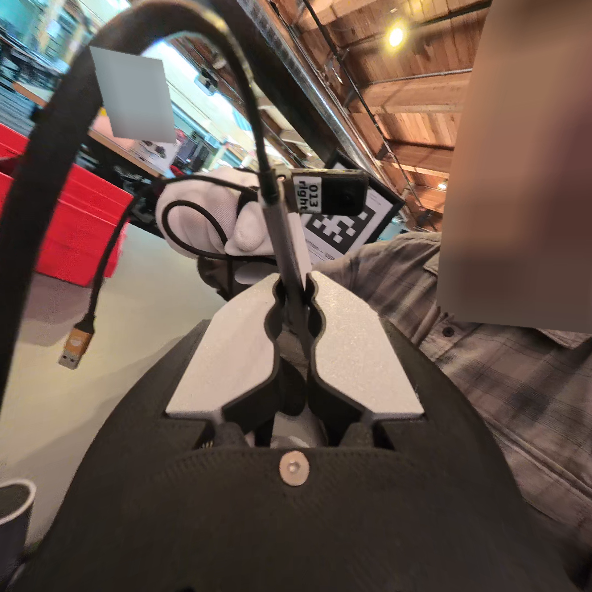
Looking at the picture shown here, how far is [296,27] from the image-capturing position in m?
3.214

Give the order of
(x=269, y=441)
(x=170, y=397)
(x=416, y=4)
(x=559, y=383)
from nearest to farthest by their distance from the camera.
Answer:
(x=170, y=397), (x=559, y=383), (x=269, y=441), (x=416, y=4)

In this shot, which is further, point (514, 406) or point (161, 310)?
point (161, 310)

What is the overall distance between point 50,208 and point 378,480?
0.086 m

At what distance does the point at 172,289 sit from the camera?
0.484 metres

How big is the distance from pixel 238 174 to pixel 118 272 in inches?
13.01

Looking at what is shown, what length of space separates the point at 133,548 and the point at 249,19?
4727 millimetres

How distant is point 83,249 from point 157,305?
129mm

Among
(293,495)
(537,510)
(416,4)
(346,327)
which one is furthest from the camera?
(416,4)

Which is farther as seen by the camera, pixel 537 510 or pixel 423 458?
pixel 537 510

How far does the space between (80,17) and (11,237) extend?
24.288ft

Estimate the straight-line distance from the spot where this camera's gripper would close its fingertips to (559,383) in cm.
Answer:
28.1

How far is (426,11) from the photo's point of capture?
7.905ft

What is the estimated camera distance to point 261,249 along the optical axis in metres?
0.174

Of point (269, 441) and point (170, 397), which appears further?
point (269, 441)

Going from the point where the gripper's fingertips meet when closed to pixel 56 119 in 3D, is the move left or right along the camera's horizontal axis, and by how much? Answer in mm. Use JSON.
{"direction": "left", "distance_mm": 47}

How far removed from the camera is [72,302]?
0.999 ft

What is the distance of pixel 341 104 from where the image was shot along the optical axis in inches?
161.15

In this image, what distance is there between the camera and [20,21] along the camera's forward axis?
3989mm

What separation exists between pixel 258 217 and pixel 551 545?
350 millimetres

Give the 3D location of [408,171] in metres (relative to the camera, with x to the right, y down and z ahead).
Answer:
(2.241, -2.487, 4.953)

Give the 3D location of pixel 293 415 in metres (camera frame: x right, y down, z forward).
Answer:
(-0.005, 0.185, 0.385)

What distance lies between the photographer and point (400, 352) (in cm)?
7.9

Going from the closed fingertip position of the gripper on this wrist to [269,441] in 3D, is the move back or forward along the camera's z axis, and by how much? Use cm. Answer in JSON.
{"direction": "forward", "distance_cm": 16.3}

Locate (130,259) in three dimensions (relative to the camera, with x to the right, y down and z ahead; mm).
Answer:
(-322, -72, 482)

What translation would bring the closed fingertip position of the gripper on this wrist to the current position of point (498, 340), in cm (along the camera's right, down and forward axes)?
(23.2, 6.2, 14.2)

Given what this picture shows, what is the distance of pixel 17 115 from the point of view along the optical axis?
345.3 centimetres
